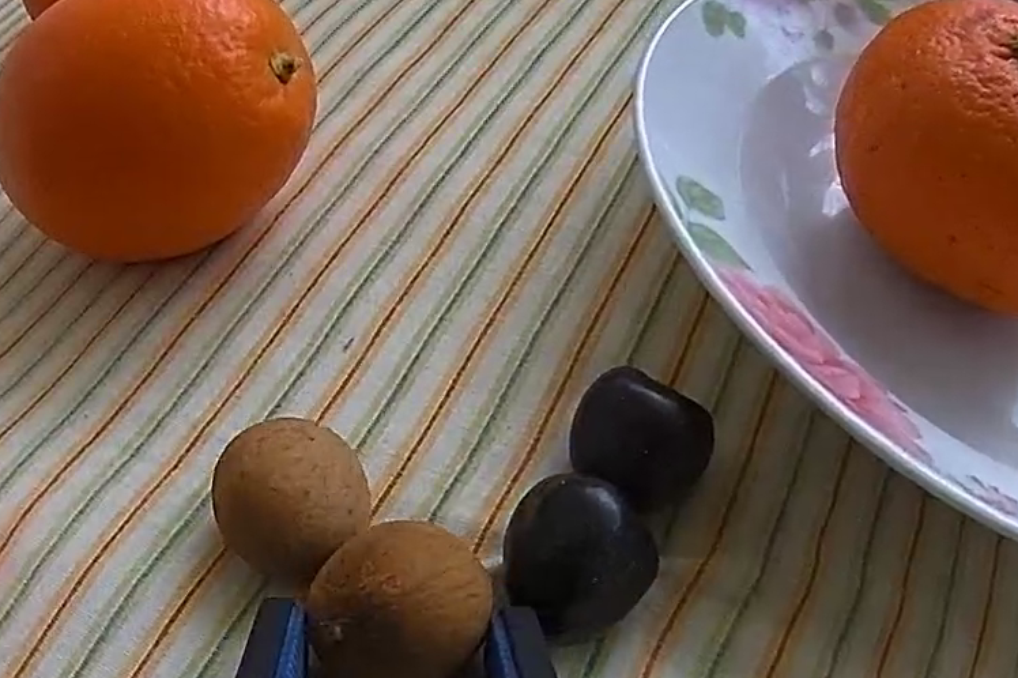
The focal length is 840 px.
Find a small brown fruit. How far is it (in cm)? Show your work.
Position in the image: (398, 603)
Edge pixels: (306, 607), (490, 607)
Span in the image = 490 - 306 = 184 px
Real span ≈ 2.6 cm
Depth = focal length * real span / span in the image = 840 * 2.6 / 184 = 11.9 cm
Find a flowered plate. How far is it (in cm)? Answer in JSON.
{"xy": [935, 388], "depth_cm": 13.9}
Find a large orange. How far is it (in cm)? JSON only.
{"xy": [149, 112], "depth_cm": 14.5}
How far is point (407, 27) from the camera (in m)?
0.23
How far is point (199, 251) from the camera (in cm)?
18.4
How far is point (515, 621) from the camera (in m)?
0.11
